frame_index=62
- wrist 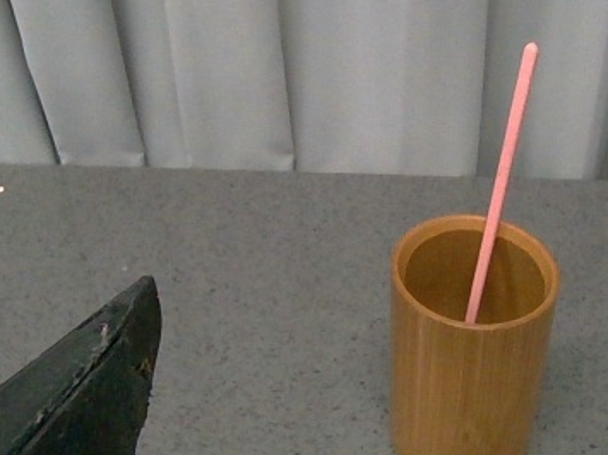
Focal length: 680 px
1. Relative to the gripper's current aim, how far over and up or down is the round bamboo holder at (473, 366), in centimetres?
3.9 cm right, then 17.7 cm down
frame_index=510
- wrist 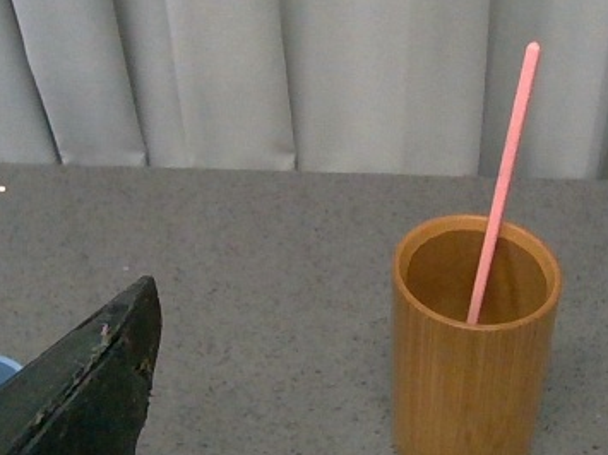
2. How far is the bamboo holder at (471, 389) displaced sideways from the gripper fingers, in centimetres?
3.9 cm right
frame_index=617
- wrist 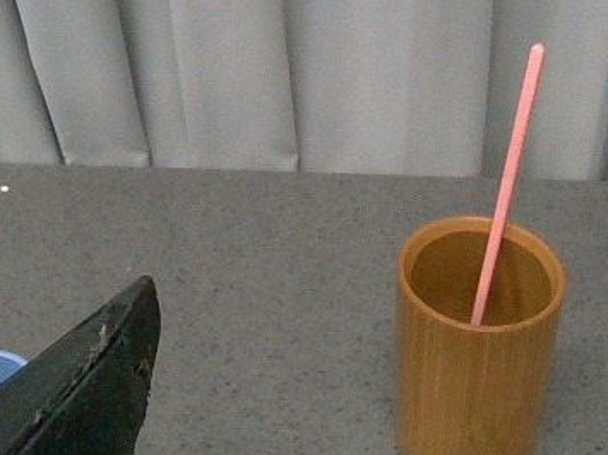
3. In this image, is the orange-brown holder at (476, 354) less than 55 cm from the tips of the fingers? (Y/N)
Y
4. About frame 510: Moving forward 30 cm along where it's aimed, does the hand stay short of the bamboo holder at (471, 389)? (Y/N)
N
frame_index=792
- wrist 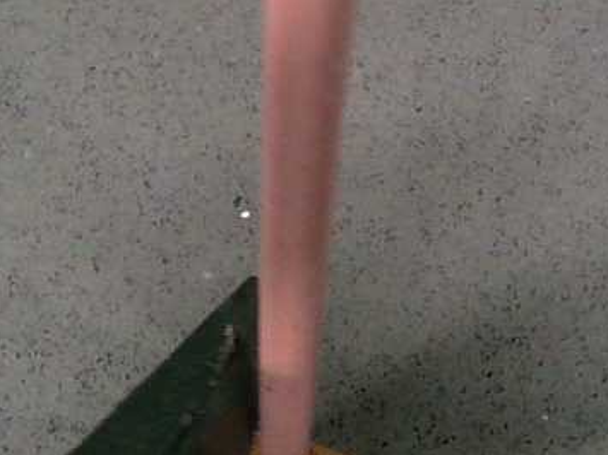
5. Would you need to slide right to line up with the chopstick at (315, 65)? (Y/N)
N
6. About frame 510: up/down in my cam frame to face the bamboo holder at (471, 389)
Down
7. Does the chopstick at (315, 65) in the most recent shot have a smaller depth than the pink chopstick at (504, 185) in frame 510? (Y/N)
Y
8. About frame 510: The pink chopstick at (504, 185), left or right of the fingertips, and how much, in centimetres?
6.0 cm right
